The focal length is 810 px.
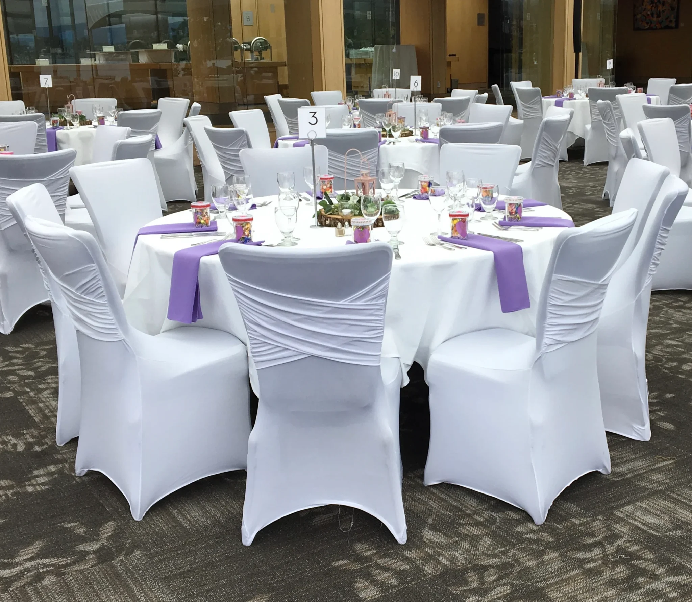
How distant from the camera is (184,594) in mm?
2346

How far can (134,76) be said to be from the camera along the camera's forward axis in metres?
11.5

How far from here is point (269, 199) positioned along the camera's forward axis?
13.4 ft

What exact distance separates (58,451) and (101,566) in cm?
91

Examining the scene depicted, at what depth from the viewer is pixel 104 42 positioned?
11.3m

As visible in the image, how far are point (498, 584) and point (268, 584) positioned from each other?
0.67m

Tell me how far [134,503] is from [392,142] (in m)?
4.52

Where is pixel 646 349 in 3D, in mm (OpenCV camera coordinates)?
(1544, 250, 4164)

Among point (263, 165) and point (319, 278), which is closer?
point (319, 278)

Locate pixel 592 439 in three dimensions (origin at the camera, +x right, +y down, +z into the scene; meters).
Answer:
(0.86, 0.48, 2.83)

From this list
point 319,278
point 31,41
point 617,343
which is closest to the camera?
point 319,278

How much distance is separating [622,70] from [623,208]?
16876 millimetres

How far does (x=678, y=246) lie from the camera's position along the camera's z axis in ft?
16.2

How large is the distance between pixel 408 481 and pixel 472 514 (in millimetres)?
302

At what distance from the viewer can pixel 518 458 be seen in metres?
2.62

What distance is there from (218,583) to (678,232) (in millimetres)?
3622

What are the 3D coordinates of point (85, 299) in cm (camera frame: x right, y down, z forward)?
(-84, 0, 262)

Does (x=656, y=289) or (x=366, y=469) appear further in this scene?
(x=656, y=289)

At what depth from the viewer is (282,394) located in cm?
237

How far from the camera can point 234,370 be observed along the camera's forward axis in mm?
2842

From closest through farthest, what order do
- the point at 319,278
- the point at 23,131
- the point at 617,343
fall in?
the point at 319,278 → the point at 617,343 → the point at 23,131

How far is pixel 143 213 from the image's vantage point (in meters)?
4.12

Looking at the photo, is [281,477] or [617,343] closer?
[281,477]
